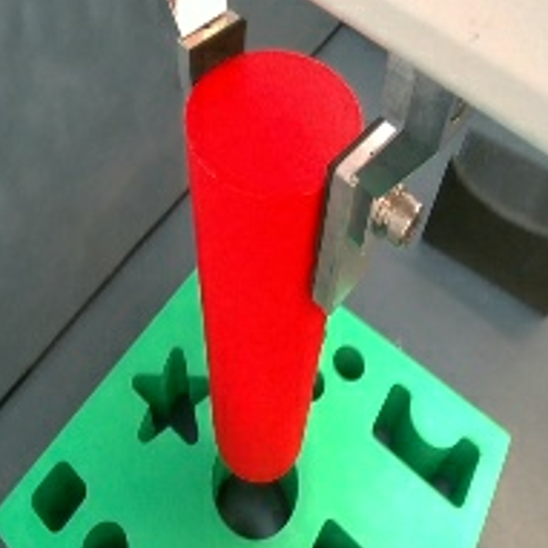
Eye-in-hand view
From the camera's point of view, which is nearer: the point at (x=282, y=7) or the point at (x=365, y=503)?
Closer: the point at (x=365, y=503)
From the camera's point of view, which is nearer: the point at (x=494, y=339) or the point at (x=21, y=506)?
Closer: the point at (x=21, y=506)
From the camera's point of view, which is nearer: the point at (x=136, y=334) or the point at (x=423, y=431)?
Closer: the point at (x=423, y=431)
